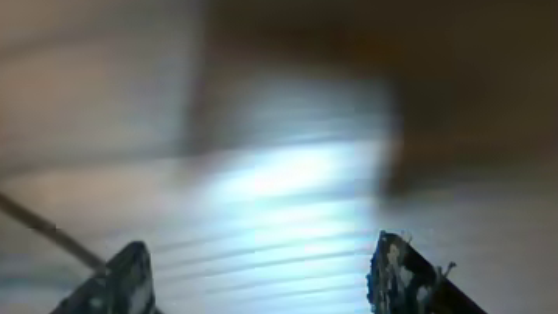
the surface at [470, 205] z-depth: 4.1in
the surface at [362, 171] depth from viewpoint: 4.1in
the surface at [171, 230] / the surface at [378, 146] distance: 2.0in
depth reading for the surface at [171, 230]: 4.6in
